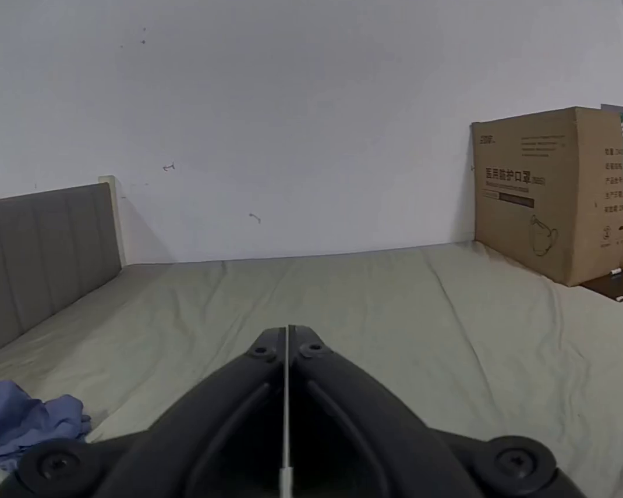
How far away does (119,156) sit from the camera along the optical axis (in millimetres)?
1188

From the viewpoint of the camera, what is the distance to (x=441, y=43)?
1.146 m

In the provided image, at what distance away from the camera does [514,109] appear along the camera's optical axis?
4.058 ft

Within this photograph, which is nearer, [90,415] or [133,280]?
[90,415]

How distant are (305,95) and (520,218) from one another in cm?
92.0

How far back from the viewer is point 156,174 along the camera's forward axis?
4.009 feet

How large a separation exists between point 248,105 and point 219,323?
2.757ft

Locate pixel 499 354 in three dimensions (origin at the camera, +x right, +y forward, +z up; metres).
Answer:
(0.362, 0.566, -0.215)

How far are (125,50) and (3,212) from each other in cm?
89.5

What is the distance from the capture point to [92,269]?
1014 mm

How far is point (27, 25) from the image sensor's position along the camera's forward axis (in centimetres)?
94.9

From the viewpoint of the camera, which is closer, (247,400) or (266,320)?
(247,400)

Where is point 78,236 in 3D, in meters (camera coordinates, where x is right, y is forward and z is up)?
(-0.781, 0.938, 0.015)

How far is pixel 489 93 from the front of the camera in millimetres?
1214

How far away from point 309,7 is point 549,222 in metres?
1.185

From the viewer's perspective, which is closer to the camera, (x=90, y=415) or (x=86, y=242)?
(x=90, y=415)

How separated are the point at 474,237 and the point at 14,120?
2261 mm

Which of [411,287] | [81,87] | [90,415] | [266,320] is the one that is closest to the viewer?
[90,415]

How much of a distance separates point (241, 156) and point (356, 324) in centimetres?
80.8

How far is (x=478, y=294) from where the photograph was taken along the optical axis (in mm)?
835

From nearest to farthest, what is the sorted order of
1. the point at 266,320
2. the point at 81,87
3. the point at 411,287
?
1. the point at 266,320
2. the point at 411,287
3. the point at 81,87

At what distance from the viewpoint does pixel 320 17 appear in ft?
3.595

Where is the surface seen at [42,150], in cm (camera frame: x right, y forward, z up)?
(-124.3, 114.3, 40.7)
